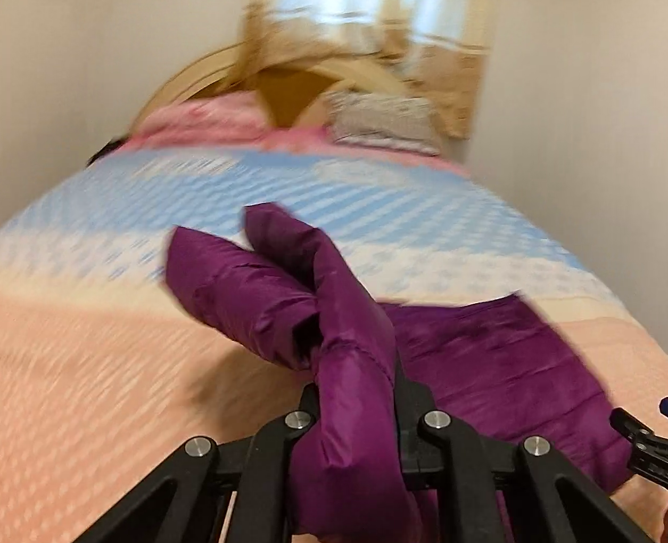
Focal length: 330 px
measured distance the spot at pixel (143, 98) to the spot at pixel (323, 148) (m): 1.27
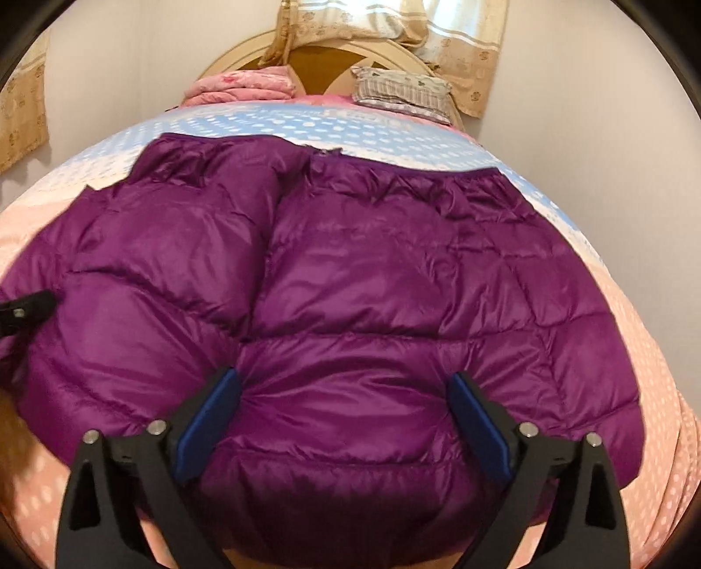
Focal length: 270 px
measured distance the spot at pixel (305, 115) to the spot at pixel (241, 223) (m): 0.73
